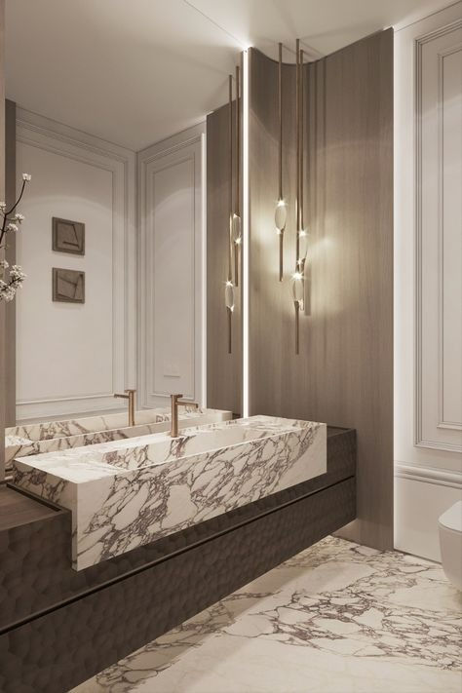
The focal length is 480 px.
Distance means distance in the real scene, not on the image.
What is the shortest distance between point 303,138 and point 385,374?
49.4 inches

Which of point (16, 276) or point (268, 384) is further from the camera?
point (268, 384)

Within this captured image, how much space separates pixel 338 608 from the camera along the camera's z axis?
1.77 metres

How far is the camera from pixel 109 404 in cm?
162

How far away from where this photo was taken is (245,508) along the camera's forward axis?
1678 mm

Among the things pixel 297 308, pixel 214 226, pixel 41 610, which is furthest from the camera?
pixel 297 308

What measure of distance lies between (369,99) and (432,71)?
0.28 meters

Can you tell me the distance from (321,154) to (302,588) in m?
1.99

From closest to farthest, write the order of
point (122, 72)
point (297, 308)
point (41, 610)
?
point (41, 610) → point (122, 72) → point (297, 308)

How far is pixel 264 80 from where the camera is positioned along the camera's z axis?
2314 millimetres

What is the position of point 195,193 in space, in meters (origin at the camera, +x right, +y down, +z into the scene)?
(-0.14, -0.59, 1.87)

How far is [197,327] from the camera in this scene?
1906mm

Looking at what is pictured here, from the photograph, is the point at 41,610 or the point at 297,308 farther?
the point at 297,308

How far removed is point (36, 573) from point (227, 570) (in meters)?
0.71

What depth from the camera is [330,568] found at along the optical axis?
2.09 m

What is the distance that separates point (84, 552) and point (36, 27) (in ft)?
4.89

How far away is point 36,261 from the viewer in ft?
4.68

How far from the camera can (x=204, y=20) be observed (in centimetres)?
200

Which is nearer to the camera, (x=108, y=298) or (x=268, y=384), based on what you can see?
(x=108, y=298)

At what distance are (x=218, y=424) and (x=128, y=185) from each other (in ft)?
3.15

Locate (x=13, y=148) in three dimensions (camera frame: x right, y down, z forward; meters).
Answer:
(-0.64, -0.58, 1.41)

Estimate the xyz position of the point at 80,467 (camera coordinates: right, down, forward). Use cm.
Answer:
(-40, 32, 127)

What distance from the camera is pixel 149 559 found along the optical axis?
1335 millimetres
